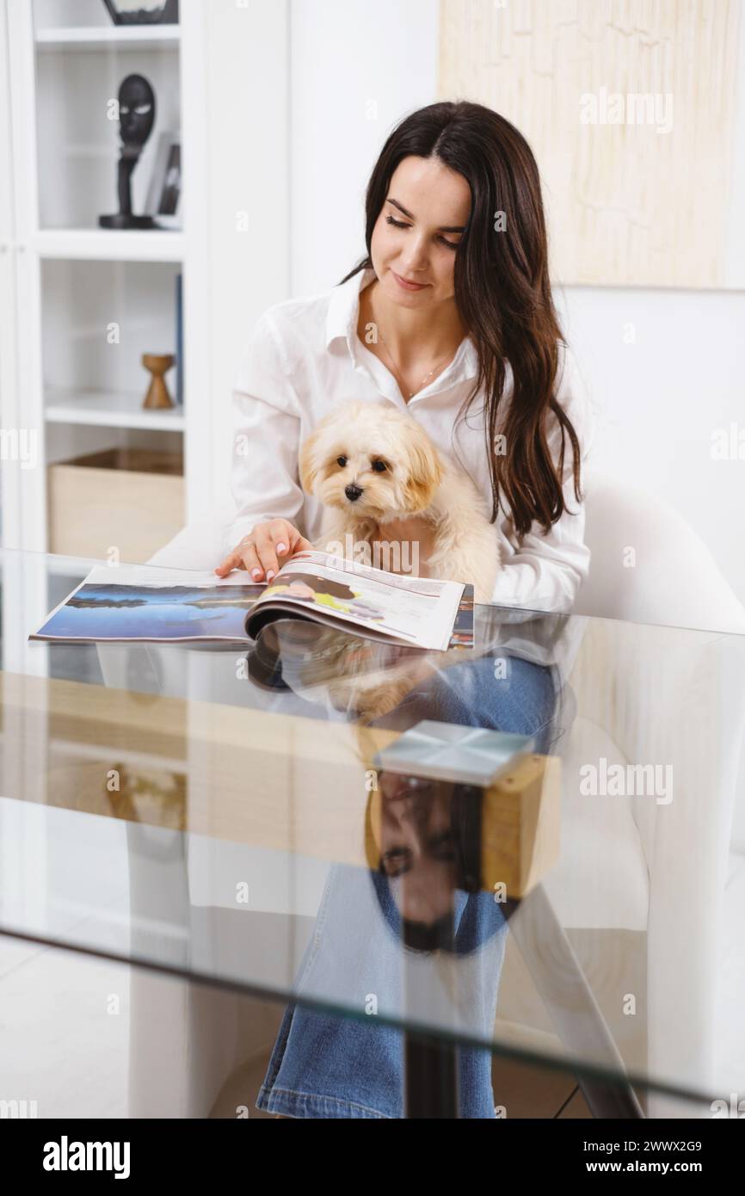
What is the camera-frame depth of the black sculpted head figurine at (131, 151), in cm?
265.6
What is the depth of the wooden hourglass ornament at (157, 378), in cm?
278.7
